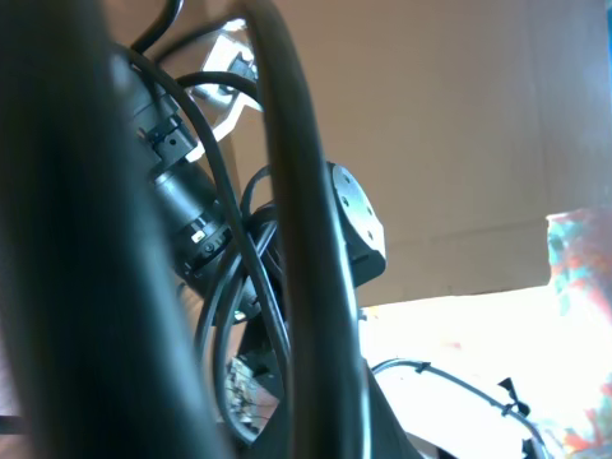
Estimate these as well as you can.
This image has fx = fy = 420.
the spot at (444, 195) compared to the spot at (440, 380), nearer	spot at (440, 380)
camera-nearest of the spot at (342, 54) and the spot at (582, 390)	spot at (342, 54)
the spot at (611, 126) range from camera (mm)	768
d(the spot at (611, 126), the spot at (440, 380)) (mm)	737
